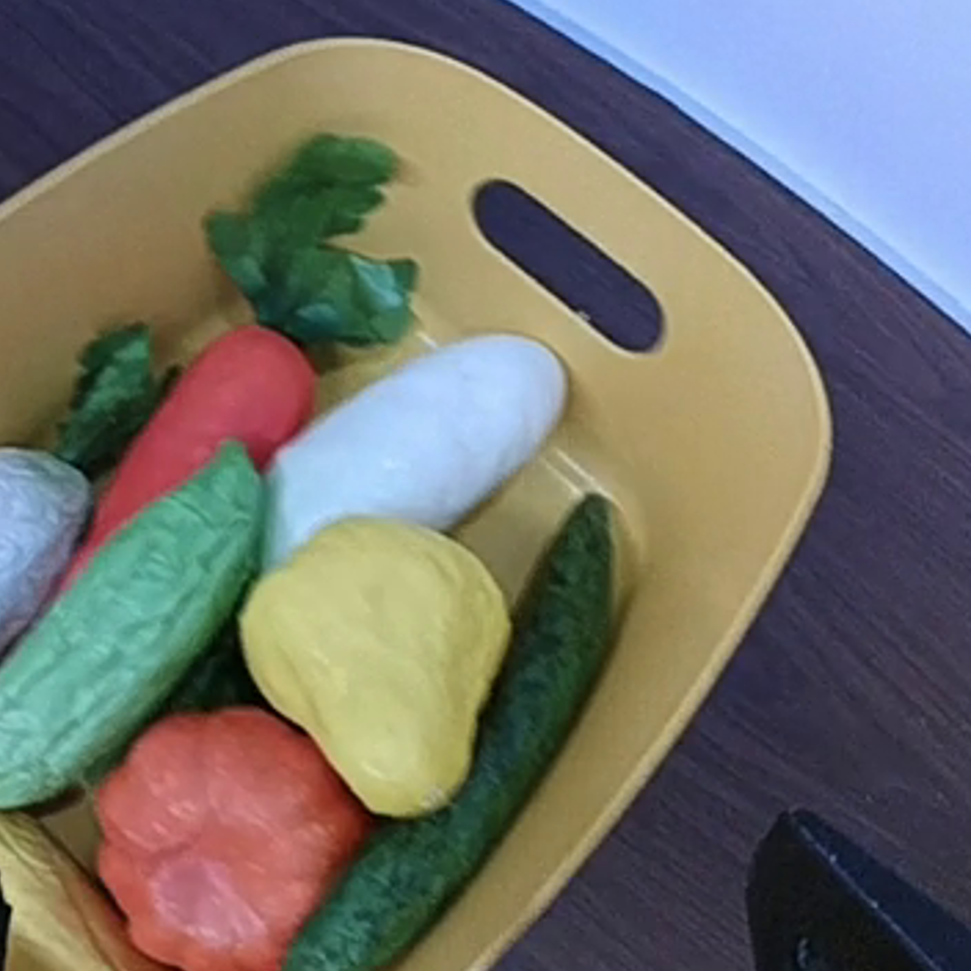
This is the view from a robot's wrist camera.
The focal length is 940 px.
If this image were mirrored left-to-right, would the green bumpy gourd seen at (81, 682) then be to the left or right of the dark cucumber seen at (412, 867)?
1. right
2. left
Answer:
1. right
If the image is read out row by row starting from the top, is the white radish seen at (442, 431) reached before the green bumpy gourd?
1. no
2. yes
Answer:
2. yes
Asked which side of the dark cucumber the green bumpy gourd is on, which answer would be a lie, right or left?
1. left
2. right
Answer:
2. right
